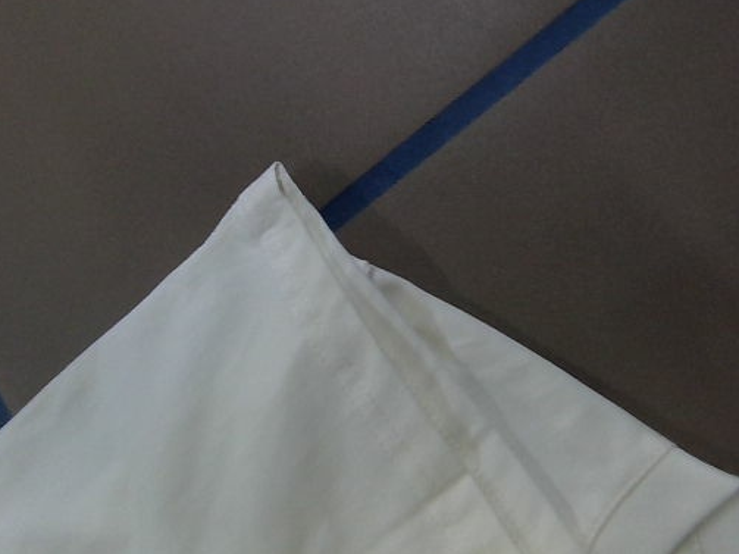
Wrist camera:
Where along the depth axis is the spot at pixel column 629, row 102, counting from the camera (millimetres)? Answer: about 222 mm
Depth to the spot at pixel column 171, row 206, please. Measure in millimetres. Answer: about 264 mm
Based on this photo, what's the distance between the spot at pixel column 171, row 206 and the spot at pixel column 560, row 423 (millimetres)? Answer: about 163 mm
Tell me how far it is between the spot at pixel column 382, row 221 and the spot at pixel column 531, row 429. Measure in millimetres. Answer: about 87 mm
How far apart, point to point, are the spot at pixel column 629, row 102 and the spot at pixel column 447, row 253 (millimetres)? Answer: about 79 mm
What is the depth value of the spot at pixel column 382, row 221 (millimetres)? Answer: about 241 mm
